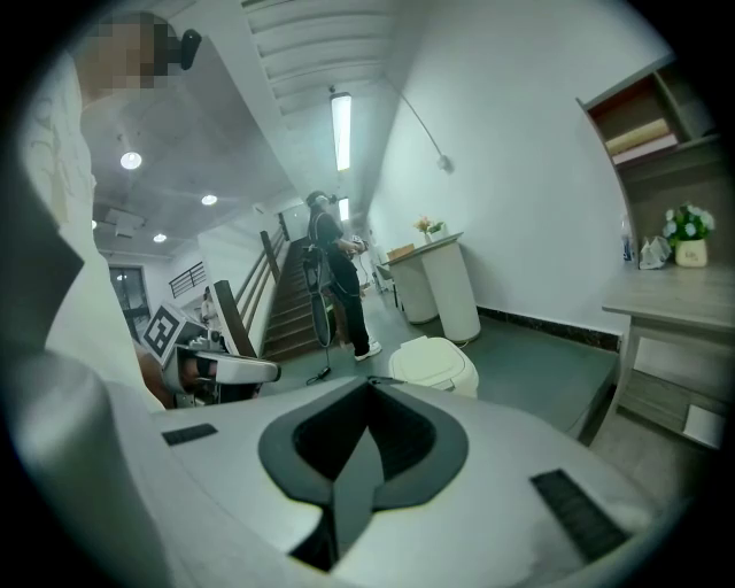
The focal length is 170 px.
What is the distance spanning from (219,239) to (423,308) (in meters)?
3.537

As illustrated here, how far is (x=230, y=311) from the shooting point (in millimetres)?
2193

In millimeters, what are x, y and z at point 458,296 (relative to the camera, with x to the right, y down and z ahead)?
(702, 46, 1213)

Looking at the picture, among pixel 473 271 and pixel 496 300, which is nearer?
pixel 496 300

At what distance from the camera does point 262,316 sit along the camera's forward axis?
3.131m

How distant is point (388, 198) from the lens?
2.801m

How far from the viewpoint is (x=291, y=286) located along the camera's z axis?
13.276 feet

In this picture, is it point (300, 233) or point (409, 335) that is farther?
point (300, 233)

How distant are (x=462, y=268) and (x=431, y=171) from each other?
1068mm

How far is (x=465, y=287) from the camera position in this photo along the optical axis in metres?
1.206

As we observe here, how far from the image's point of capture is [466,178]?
3.645 feet

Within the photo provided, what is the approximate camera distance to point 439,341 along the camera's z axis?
0.593 metres

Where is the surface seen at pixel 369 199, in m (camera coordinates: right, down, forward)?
(0.083, -2.285, 4.010)

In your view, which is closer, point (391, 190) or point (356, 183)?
point (391, 190)

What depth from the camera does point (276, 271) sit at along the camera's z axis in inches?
175.00

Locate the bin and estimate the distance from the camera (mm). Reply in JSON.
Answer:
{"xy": [434, 361], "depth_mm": 487}

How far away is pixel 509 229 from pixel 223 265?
369.7 centimetres

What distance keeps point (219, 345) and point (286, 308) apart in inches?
136.83
